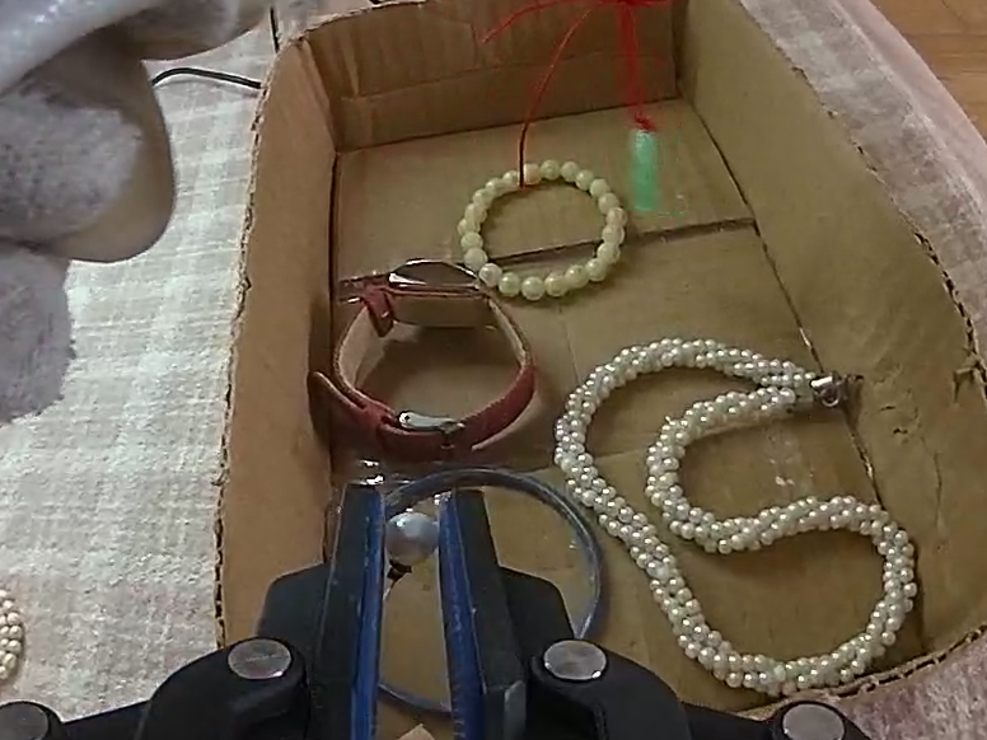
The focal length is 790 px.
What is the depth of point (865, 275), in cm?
19.3
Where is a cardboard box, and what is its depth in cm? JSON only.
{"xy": [775, 240], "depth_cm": 24.5}
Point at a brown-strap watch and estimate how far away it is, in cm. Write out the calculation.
Pixel: (422, 293)
Endpoints: (319, 392), (520, 335)
Size in the image = √((520 - 319)² + (392 - 335)²) = 209 px
Real size ≈ 6.5 cm
Distance from the camera = focal length · real size / size in the image = 790 · 6.5 / 209 = 24.6 cm
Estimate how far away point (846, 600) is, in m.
0.166
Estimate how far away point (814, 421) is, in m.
0.201
